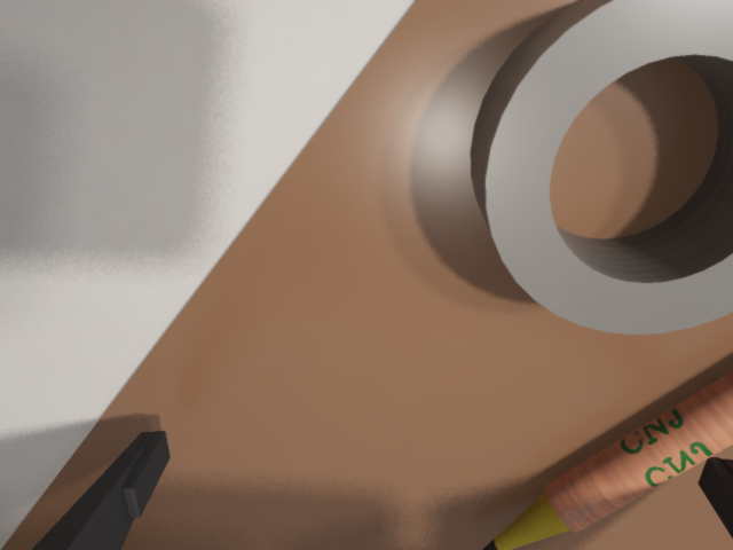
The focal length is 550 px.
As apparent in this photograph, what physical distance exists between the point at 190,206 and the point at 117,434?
0.059m

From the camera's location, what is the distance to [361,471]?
0.126m

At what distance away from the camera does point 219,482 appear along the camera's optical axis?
0.427 ft

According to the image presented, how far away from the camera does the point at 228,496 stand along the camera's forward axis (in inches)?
5.19

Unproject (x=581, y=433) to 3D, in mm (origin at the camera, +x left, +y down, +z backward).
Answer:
(-46, 34, -118)

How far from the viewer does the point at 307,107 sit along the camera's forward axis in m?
0.095

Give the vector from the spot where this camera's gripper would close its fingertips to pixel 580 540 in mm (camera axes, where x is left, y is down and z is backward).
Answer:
(-38, 26, -17)

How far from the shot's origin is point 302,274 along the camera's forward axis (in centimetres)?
10.7

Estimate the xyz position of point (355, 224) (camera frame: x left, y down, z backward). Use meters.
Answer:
(0.002, -0.009, -0.102)

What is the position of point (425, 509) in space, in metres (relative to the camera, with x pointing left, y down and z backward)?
(-0.014, 0.055, -0.130)

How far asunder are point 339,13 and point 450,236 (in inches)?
1.67

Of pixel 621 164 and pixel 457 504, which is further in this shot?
pixel 457 504

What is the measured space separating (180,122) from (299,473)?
8.1 centimetres

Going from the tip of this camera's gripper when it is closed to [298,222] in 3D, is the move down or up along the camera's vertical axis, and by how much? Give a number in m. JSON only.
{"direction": "up", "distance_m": 0.047}

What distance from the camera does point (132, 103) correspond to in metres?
0.096

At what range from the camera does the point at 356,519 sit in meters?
0.132

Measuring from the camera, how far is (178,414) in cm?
12.2

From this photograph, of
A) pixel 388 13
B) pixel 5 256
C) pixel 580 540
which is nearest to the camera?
pixel 388 13

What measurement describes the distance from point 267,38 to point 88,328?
70 millimetres

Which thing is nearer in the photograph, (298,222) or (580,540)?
(298,222)

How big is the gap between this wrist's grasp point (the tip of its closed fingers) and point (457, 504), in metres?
0.023

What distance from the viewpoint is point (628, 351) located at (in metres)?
0.109

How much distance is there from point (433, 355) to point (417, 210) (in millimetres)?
31

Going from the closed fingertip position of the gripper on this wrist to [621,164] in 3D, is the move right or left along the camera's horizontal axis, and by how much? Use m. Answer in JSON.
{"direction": "right", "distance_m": 0.031}

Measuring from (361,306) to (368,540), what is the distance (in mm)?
65

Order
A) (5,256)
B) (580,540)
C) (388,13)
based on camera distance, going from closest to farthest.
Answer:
(388,13) → (5,256) → (580,540)

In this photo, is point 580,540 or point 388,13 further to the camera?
point 580,540
